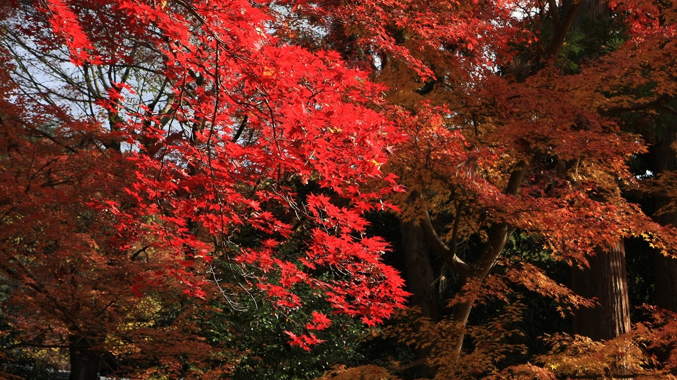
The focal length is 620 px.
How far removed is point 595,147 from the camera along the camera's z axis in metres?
6.38

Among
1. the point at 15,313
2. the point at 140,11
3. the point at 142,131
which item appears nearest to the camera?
the point at 140,11

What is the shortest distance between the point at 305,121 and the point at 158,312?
5.73 meters

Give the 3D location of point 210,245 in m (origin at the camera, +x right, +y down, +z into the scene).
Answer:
(-1.50, 0.65, 7.34)

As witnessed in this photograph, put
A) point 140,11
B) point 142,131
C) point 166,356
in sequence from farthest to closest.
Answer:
point 166,356, point 142,131, point 140,11

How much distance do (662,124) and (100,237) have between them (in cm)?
765

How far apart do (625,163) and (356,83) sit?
7.29m

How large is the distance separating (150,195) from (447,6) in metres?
4.83

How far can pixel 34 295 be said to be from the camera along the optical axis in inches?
274

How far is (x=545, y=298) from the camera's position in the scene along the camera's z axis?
10.1 m

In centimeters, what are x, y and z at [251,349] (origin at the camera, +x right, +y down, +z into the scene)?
(-107, 196, 769)

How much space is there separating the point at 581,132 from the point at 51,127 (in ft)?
34.9

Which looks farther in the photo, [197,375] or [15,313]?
[15,313]

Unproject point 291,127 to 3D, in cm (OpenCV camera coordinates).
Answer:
(-27, -36, 355)

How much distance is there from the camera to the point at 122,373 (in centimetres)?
768

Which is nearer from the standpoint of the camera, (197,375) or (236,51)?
(236,51)

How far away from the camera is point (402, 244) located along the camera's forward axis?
409 inches

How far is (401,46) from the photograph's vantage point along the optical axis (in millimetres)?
7516

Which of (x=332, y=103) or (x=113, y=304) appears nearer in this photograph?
(x=332, y=103)

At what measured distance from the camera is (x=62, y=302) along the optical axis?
23.8ft

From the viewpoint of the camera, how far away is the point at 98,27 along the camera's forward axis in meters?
5.82

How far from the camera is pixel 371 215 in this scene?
11312 mm

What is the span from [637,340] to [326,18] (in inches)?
227
